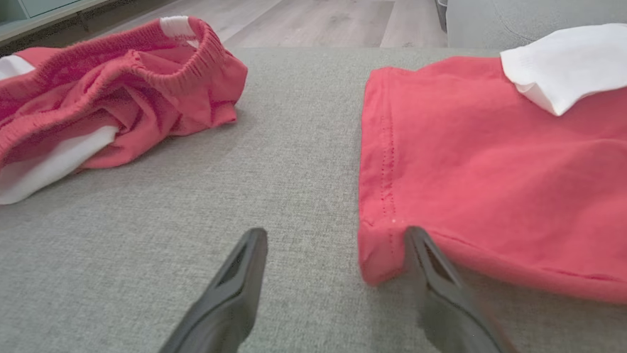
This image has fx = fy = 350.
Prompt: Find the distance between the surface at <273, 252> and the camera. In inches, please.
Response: About 6.1 inches.

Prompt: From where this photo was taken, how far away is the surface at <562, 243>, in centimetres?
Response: Looks like 13.2 centimetres.

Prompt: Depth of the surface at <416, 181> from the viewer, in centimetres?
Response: Looks like 16.5 centimetres.

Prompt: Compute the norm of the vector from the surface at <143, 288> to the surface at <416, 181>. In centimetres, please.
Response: ~13.2 centimetres

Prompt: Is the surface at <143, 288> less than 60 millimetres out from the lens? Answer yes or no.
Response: no

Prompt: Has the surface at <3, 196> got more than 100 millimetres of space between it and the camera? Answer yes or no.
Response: yes

